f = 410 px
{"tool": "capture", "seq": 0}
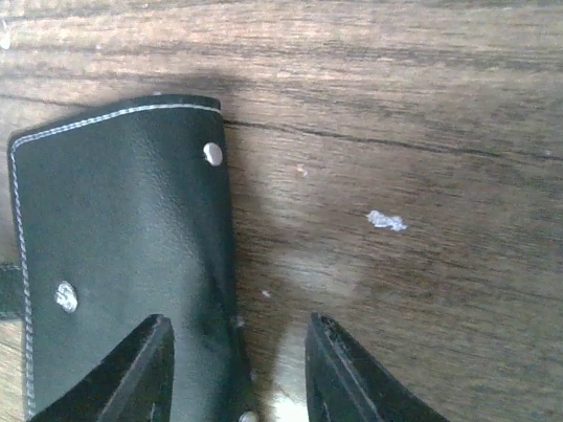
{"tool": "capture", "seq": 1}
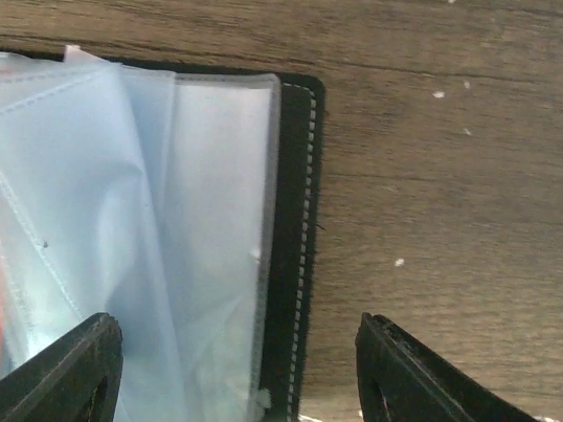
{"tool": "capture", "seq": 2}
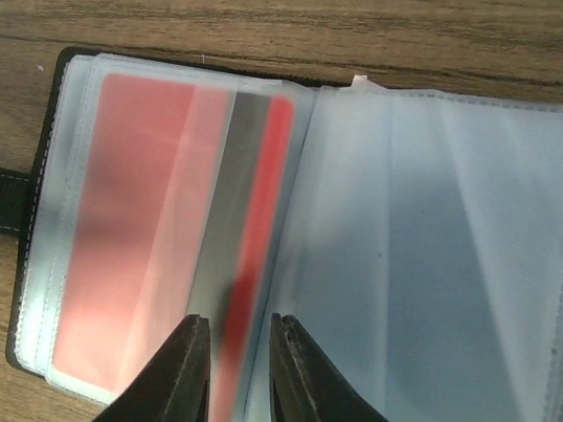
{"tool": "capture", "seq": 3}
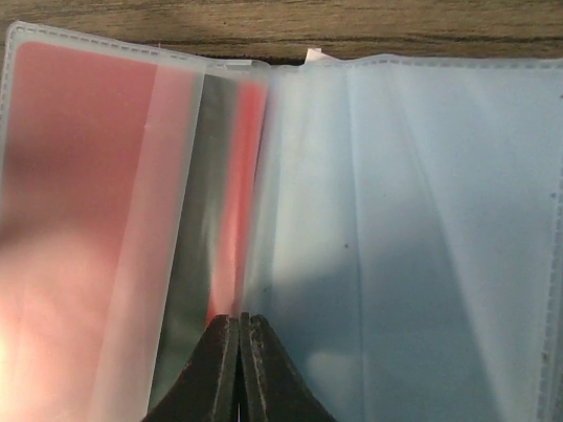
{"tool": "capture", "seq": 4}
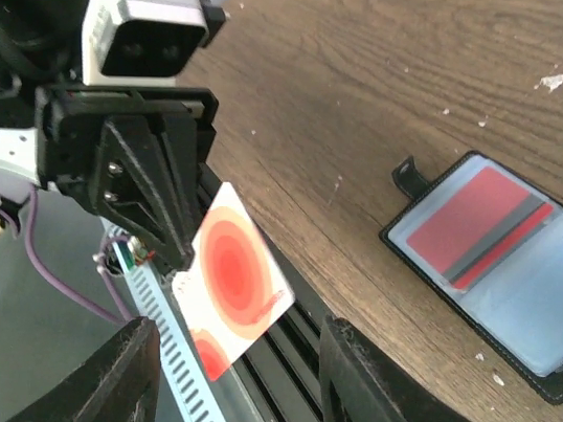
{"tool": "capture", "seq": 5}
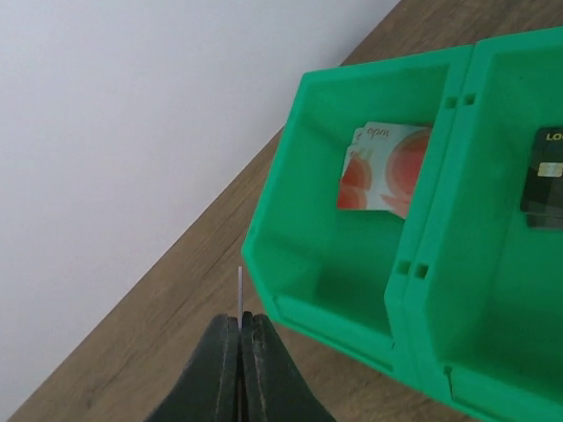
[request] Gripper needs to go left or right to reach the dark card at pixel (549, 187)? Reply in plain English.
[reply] The dark card at pixel (549, 187) lies to the gripper's right.
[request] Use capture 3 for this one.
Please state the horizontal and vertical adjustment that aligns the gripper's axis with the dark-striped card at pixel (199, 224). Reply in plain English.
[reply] The horizontal and vertical correction to target the dark-striped card at pixel (199, 224) is 0.4 in to the left and 0.8 in up.
